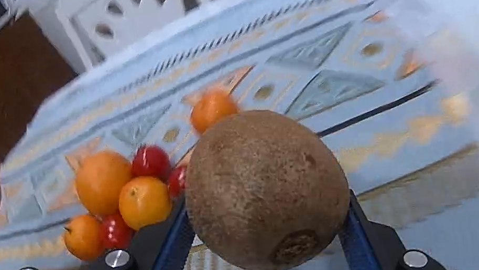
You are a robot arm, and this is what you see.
[request] Suppose the kiwi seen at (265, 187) leans over sideways onto the tomato seen at (173, 178). Which side of the kiwi should be propped, right or left, camera's view?
[reply] left
[request] If an editor dragged the two together until they overlapped, respecting occlusion by depth, which of the kiwi or the tomato seen at (173, 178) would stay fully visible?
[reply] the kiwi
[request] Would tapping the red fruit seen at (152, 162) from the left move it closer to the middle of the image?
[reply] yes
[request] Which piece, left or right, would the kiwi land in if the picture were sliced top to bottom at a point between the kiwi and the red fruit seen at (152, 162)?
[reply] right
[request] If the kiwi and the tomato seen at (173, 178) were towed in a line straight toward the camera, would the kiwi be in front?
[reply] yes
